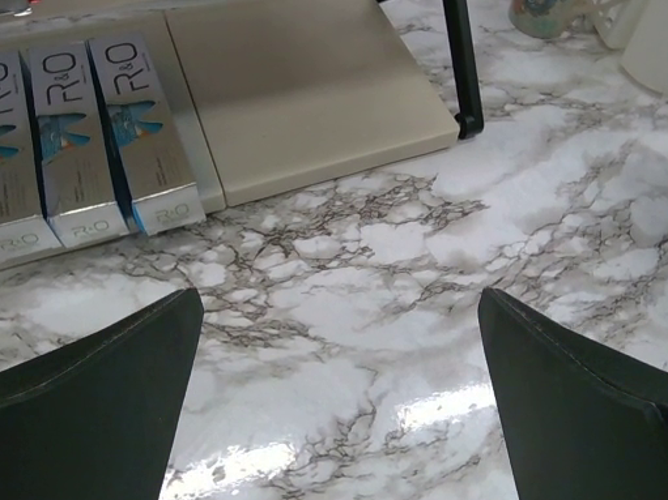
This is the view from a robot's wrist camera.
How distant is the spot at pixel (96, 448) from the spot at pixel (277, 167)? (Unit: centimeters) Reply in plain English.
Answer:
The direct distance between the spot at pixel (277, 167) and the spot at pixel (96, 448) works out to 37.0 cm.
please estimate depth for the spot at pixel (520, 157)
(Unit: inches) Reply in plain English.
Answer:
The estimated depth of the spot at pixel (520, 157) from the camera is 20.0 in.
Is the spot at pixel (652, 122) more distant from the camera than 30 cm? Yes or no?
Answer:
yes
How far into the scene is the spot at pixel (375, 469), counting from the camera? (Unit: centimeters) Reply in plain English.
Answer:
The spot at pixel (375, 469) sits 36.3 cm from the camera.
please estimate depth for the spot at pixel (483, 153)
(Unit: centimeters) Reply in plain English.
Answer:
The spot at pixel (483, 153) appears at a camera distance of 50.7 cm.
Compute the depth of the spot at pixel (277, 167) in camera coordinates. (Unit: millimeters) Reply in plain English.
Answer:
The spot at pixel (277, 167) is at a depth of 449 mm.
